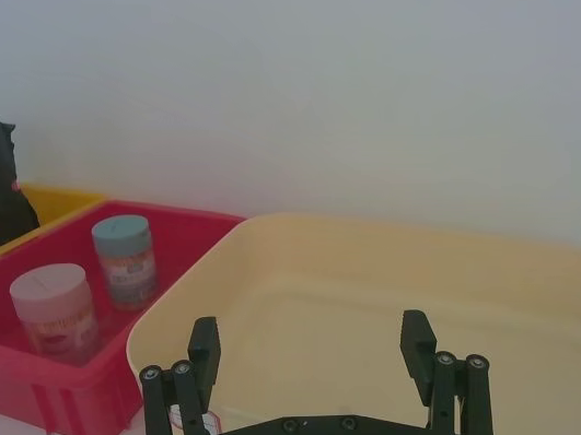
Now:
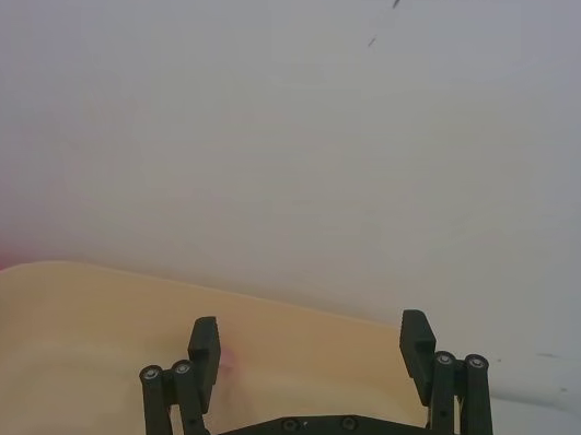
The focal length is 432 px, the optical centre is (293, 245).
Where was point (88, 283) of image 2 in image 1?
[307, 232]
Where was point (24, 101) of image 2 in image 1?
[259, 106]
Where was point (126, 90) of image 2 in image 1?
[325, 81]
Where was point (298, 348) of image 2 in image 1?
[485, 275]
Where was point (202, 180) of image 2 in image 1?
[387, 141]
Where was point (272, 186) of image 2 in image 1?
[445, 134]
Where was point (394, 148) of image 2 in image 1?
[555, 75]
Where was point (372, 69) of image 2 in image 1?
[522, 11]
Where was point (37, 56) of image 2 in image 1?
[267, 72]
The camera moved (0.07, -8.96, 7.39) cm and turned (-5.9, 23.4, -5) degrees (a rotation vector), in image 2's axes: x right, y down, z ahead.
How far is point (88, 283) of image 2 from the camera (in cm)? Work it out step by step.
Same point in image 1: (307, 232)
Lens distortion: small
Corrected for the turn = (307, 232) rotated by (5.9, -23.4, 5) degrees = (125, 177)
Parallax in y = 177 − 283 = -106 px
Pixels from centre = 177 − 245 = -68 px
Depth = (focal length × move down − pixels from centre × move ahead) ÷ parallax = (432 × (-8.96) − (-68) × 7.39) ÷ (-106) = (-3870.72 − (-502.52)) ÷ (-106) = -3368.2 ÷ (-106) = 31.8 cm
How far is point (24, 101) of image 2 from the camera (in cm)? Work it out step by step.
Same point in image 1: (259, 106)
Lens distortion: small
Corrected for the turn = (259, 106) rotated by (5.9, -23.4, 5) degrees = (76, 22)
Parallax in y = 22 − 101 = -79 px
Pixels from centre = 22 − 245 = -223 px
Depth = (focal length × move down − pixels from centre × move ahead) ÷ parallax = (432 × (-8.96) − (-223) × 7.39) ÷ (-79) = (-3870.72 − (-1647.97)) ÷ (-79) = -2222.75 ÷ (-79) = 28.1 cm
